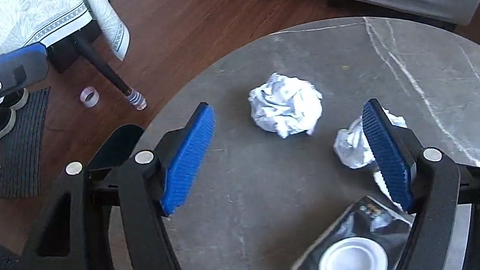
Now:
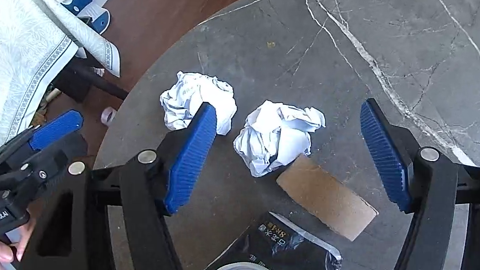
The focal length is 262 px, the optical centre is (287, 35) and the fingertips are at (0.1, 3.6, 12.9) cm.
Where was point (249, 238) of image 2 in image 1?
[353, 217]
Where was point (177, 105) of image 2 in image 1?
[278, 103]
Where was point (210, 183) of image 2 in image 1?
[292, 177]
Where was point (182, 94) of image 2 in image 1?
[284, 93]
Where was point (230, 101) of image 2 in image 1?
[319, 107]
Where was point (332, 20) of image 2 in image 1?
[393, 58]
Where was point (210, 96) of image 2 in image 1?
[308, 99]
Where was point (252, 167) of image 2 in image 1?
[348, 161]
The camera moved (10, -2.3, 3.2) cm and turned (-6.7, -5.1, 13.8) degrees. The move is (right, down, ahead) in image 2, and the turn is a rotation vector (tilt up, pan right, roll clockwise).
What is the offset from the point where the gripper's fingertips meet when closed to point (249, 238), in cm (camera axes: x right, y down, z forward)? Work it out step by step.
In image 1: (353, 217)
Lens distortion: too large to triangulate
Depth: about 11.1 cm
Right of the camera: about -2.1 cm
Down from the camera: about 11.2 cm
Offset = (right, down, depth) - fingertips = (-2.1, 11.2, 11.1) - (0.1, 3.6, 12.9) = (-2.2, 7.6, -1.8) cm
Is that point where the fingertips would close? no
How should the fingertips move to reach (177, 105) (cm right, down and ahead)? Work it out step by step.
In image 1: (278, 103)
Lens distortion: too large to triangulate
Depth: about 17.3 cm
Right of the camera: about -8.0 cm
Down from the camera: about 5.1 cm
Offset = (right, down, depth) - fingertips = (-8.0, 5.1, 17.3) - (0.1, 3.6, 12.9) = (-8.1, 1.5, 4.4) cm
Is that point where the fingertips would close? no
